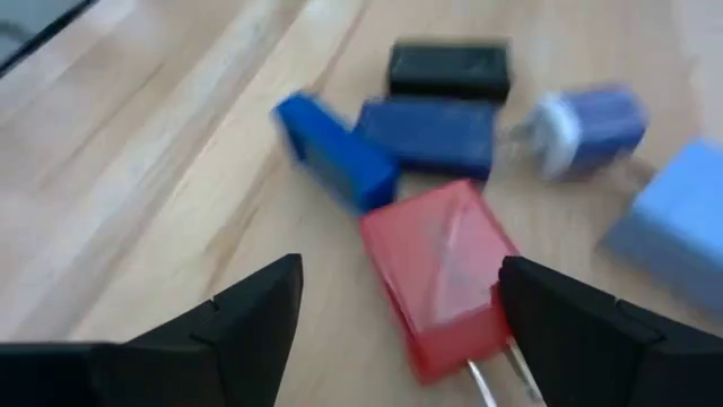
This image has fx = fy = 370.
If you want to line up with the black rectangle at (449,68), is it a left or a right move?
right
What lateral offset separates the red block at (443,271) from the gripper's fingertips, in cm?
right: 1.4 centimetres
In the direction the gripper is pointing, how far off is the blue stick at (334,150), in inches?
1.6 inches
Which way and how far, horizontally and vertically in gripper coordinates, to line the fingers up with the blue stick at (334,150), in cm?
left: 2.1 centimetres; up: 2.7 centimetres
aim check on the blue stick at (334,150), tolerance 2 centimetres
no
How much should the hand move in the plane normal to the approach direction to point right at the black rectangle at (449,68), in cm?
right: 3.2 centimetres; up: 5.6 centimetres
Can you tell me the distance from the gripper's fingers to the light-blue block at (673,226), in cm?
8.7 centimetres
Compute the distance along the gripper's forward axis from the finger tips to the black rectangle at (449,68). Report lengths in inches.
3.8 inches
